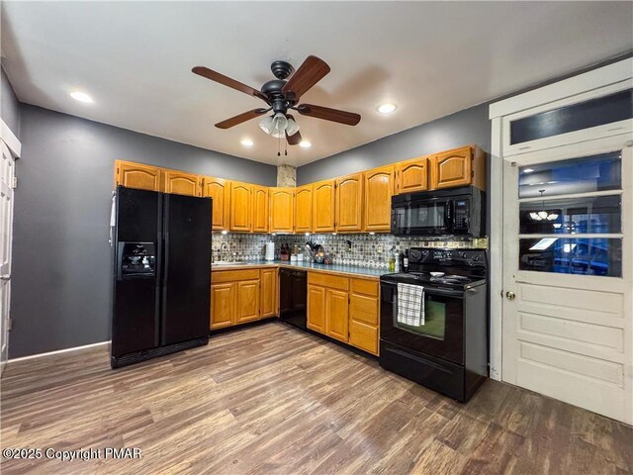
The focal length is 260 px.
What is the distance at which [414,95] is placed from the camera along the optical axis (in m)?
2.49

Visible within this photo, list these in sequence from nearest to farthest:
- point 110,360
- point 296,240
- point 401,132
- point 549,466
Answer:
point 549,466 < point 110,360 < point 401,132 < point 296,240

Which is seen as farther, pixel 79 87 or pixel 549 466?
pixel 79 87

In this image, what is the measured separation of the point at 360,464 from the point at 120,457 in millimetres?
1405

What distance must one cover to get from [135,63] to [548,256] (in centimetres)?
378

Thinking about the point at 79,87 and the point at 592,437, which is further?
the point at 79,87

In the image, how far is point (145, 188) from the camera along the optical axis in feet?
10.6

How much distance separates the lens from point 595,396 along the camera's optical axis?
6.50ft

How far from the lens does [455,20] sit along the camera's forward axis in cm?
165

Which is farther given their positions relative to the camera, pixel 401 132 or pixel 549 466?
pixel 401 132

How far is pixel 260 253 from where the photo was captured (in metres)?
4.76

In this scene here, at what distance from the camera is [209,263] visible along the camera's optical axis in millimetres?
3199

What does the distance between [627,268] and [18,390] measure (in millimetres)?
4865

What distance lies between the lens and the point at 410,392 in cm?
224

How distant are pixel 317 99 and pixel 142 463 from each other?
302 centimetres

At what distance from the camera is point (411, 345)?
240cm

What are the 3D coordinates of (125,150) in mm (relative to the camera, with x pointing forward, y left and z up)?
(3311, 2426, 1097)

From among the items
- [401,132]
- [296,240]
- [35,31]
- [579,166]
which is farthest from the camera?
[296,240]

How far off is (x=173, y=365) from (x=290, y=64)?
2992 millimetres

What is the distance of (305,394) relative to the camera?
7.17 feet

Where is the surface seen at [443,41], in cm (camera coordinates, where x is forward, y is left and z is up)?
(182, -89, 137)

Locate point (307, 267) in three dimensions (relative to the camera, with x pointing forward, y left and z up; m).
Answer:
(3.63, 0.13, -0.42)

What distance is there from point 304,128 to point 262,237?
2.24 meters
